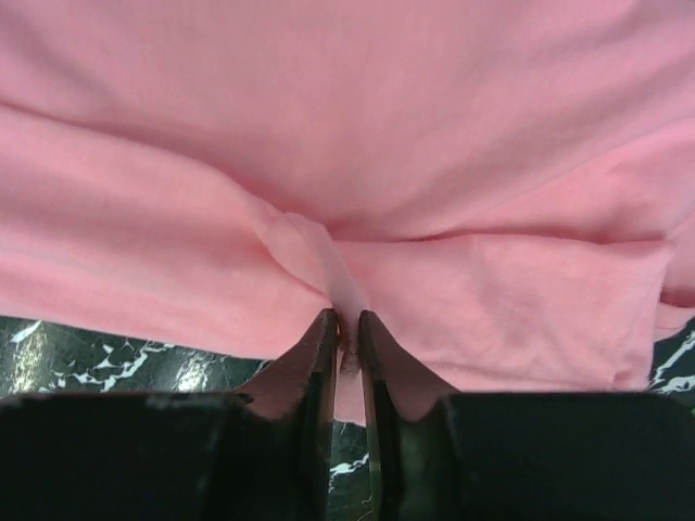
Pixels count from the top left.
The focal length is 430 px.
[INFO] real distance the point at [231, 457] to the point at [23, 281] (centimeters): 16.4
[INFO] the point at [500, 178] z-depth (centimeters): 17.5
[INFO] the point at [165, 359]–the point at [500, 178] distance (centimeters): 17.0
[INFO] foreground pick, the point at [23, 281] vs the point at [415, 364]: point at [415, 364]
